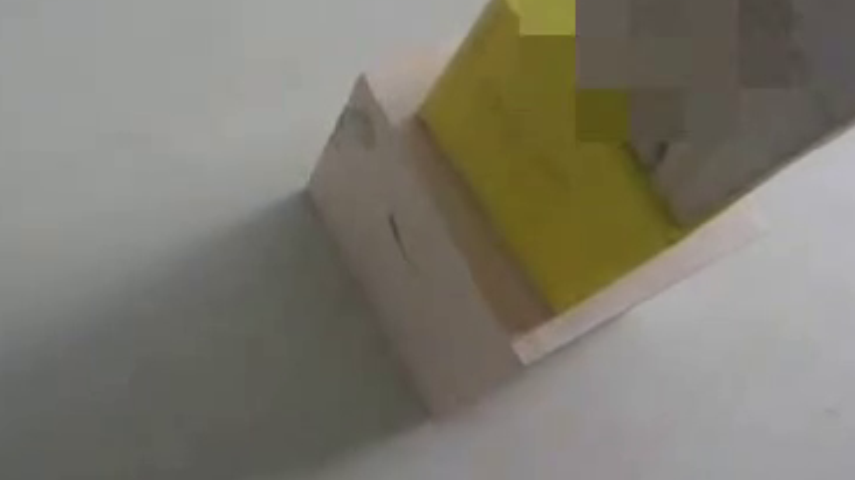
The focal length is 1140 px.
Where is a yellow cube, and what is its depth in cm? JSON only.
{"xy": [574, 208], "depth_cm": 23.8}
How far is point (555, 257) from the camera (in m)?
0.254
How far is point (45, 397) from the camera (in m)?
0.308
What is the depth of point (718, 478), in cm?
36.3
